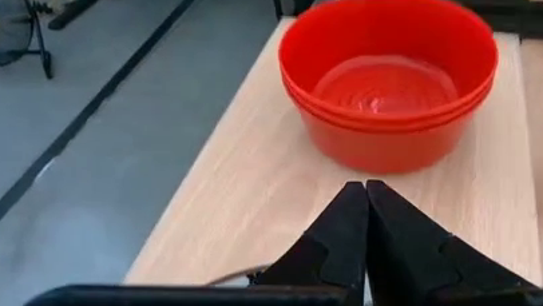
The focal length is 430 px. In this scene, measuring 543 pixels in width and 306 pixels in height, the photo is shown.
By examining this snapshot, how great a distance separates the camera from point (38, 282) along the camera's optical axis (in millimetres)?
1479

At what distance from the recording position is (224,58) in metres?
2.197

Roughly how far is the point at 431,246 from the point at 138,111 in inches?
80.03

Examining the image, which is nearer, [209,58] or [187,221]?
[187,221]

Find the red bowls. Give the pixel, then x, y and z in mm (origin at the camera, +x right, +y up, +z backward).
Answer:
(383, 146), at (57, 3, -217)

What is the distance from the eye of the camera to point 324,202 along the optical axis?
0.788 feet

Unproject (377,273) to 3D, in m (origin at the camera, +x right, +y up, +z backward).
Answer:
(0.021, -0.024, -0.086)

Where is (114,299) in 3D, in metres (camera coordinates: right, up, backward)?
(-0.012, -0.012, -0.037)

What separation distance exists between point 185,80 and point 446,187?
1975mm

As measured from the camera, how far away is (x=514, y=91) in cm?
27.4

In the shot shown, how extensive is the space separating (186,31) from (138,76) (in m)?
0.423

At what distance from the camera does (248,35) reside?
230.8 centimetres

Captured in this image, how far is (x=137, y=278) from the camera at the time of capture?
229 mm

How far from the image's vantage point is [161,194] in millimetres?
1645

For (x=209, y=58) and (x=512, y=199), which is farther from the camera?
(x=209, y=58)

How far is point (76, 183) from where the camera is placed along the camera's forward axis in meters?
1.752

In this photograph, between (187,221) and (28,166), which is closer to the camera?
(187,221)

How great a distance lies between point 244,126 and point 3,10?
2386mm
